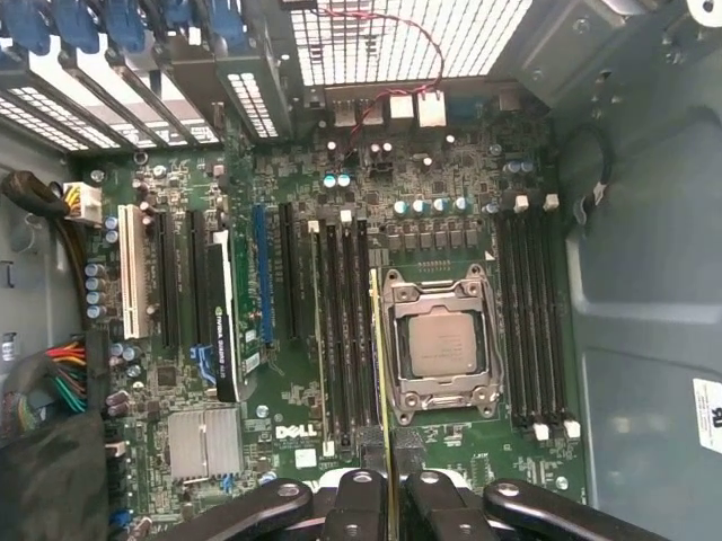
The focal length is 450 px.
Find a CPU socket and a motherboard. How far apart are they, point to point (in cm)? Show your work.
CPU socket: at (442, 363), depth ≈ 29.2 cm
Motherboard: at (319, 307), depth ≈ 29.7 cm
Offset across the image ≈ 8.8 cm
Depth offset = 29.7 − 29.2 = 0.5 cm
Total distance = √(offset across the image² + depth offset²) = √(8.8² + 0.5²) = 8.8 cm
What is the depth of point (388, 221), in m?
0.303
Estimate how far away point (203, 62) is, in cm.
19.5
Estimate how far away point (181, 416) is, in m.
0.284
